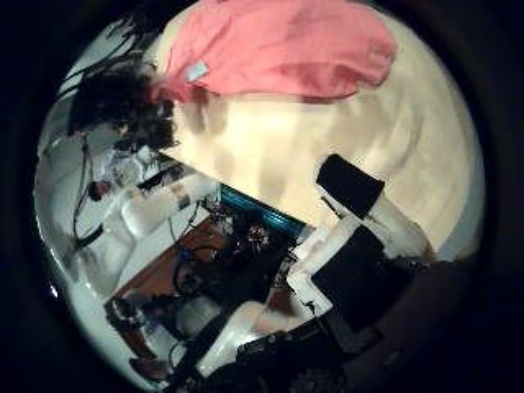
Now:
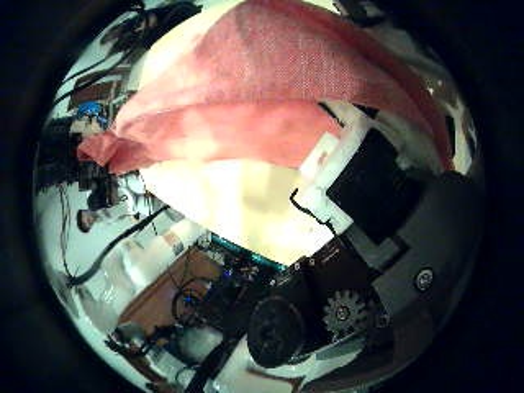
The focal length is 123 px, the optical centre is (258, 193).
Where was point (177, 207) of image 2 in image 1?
[188, 161]
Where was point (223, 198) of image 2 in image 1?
[237, 138]
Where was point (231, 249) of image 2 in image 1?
[242, 206]
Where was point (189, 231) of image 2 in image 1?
[197, 185]
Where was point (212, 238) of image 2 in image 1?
[221, 197]
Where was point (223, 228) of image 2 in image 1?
[234, 176]
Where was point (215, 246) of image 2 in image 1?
[224, 207]
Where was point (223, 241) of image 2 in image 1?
[234, 197]
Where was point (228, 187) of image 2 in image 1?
[243, 123]
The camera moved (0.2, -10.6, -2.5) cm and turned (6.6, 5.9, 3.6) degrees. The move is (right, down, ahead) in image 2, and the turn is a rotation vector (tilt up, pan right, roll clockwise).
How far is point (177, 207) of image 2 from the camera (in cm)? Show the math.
In image 1: (188, 161)
Lens distortion: too large to triangulate
Estimated depth: about 41.8 cm
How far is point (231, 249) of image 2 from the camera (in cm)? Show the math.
In image 1: (242, 206)
Lens distortion: small
With the camera's turn undone = (242, 206) rotated by (-6.6, -5.9, -3.6) degrees = (230, 222)
Parallax in y = 222 - 249 = -27 px
Pixels from centre = 222 - 193 = 29 px
Depth = (focal length * move down - pixels from centre * move ahead) / parallax = (123 * (-10.6) - 29 * (-2.5)) / (-27) = (-1303.8 - (-72.5)) / (-27) = -1231.3 / (-27) = 45.6 cm
